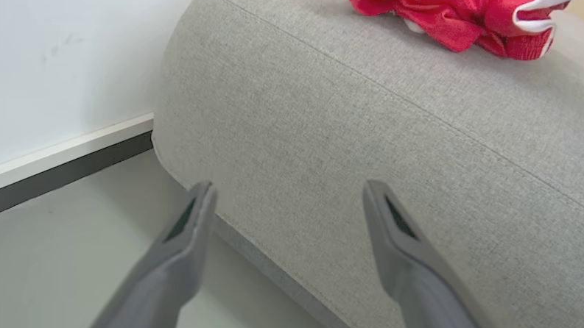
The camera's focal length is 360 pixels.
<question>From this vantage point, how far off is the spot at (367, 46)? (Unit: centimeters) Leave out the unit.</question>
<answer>31.1</answer>
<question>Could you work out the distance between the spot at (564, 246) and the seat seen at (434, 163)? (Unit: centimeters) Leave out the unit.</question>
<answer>10.1</answer>
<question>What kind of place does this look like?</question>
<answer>It looks like an indoor room with a smooth grey floor, a white wall and a piece of upholstered grey furniture.</answer>
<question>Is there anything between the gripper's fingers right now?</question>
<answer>No, the gripper's fingers are open and not holding anything.</answer>
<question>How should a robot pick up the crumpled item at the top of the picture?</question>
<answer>Pinch a fold of the fabric and lift gently.</answer>
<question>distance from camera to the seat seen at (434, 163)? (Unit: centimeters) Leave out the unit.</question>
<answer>27.1</answer>
